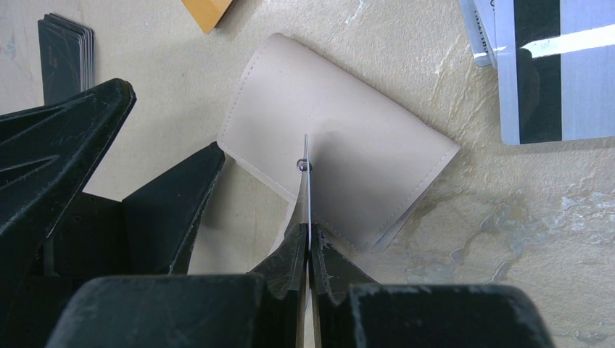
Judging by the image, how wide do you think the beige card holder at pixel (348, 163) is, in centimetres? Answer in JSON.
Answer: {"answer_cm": 7.5}
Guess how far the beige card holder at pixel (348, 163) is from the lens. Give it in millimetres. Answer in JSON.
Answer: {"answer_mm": 153}
